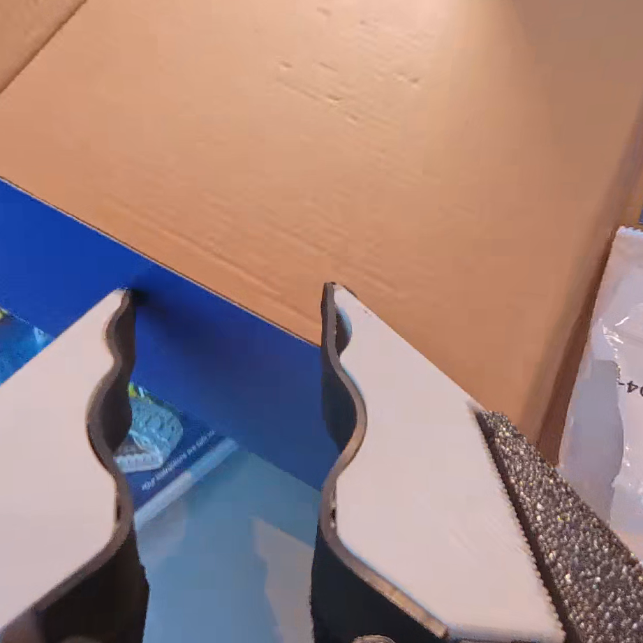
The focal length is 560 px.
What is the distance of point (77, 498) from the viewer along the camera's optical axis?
72 mm

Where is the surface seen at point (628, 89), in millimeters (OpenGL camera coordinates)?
(126, 96, -266)

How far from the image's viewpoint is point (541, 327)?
0.709 ft

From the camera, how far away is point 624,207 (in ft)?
0.912

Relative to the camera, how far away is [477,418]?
9.6 centimetres

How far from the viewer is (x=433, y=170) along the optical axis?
22.4cm

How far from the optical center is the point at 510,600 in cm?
6.8

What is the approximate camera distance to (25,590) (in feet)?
0.196

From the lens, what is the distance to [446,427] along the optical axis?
0.094 meters

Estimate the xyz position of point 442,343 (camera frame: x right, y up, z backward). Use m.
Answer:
(0.039, -0.009, -0.199)

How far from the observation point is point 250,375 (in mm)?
146

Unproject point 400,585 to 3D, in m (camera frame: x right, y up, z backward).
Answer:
(0.009, -0.032, -0.068)
